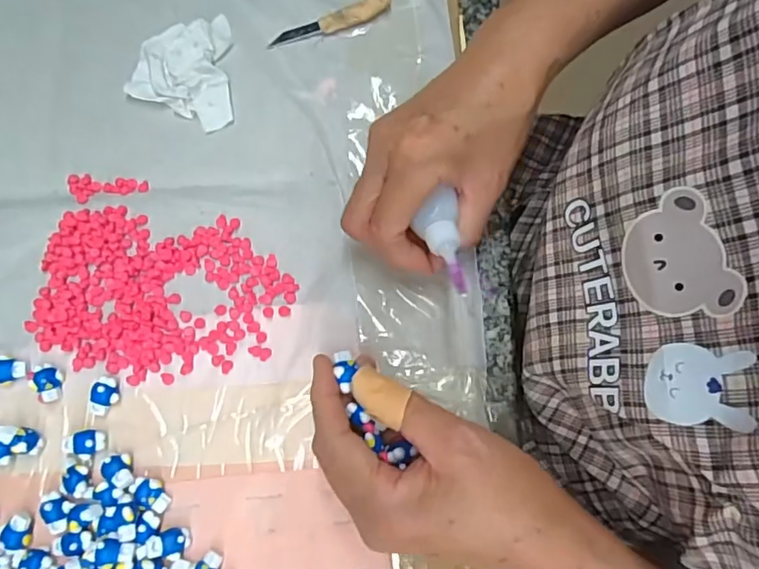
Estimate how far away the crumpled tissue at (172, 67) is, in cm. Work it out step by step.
Edges: (203, 19), (203, 131)
Physical size ~ 7.3 cm
Size in pixels = 131 - 19 = 112 px
Focal length ~ 540 px
Depth = focal length * physical size / size in pixels = 540 * 7.3 / 112 = 35.2 cm
